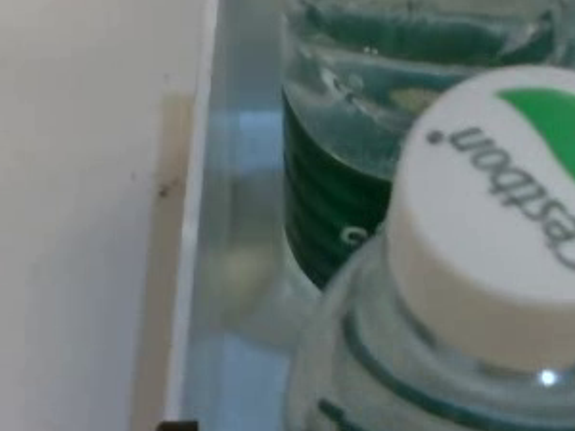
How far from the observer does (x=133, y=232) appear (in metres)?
0.35

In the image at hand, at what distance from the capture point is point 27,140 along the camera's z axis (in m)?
0.37

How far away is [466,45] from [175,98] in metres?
0.18

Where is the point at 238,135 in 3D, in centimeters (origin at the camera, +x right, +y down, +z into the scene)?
(-1.5, -2.5, 35.9)

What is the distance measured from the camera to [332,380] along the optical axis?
0.16m

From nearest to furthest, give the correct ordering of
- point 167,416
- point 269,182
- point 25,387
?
1. point 167,416
2. point 25,387
3. point 269,182

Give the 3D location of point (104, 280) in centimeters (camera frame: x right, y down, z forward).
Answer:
(-5.4, 1.9, 34.0)

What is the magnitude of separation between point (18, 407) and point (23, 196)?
70 mm

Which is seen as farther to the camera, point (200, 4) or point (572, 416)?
point (200, 4)

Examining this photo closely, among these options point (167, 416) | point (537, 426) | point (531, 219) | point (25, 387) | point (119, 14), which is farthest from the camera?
point (119, 14)

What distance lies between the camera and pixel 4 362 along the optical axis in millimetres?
327

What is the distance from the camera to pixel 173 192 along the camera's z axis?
0.35 m

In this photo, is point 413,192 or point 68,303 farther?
point 68,303

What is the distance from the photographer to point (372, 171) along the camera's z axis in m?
0.24

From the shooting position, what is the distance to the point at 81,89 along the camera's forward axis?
0.38 metres

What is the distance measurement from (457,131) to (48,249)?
232 millimetres

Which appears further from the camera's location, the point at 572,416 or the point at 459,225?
the point at 572,416

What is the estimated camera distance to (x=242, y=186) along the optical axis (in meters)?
0.35

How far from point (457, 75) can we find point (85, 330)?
15.8 cm

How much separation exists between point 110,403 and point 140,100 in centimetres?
10.4

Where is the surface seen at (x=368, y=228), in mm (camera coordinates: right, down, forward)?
(18, 3, 257)

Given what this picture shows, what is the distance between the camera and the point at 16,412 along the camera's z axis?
1.047ft

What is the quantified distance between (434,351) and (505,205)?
0.02 metres
